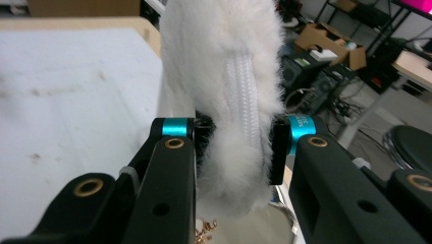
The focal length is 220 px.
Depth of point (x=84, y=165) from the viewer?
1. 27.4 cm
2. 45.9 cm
1. 27.4 cm
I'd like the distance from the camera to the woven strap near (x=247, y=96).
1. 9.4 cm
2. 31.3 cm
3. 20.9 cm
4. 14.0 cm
1. 9.4 cm
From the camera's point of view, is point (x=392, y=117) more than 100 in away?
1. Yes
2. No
2. No
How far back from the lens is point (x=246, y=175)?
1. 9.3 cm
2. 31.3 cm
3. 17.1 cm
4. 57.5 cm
1. 9.3 cm
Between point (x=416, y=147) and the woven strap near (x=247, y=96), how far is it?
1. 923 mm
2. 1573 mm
1. 923 mm
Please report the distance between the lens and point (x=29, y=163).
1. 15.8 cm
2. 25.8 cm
2. 25.8 cm
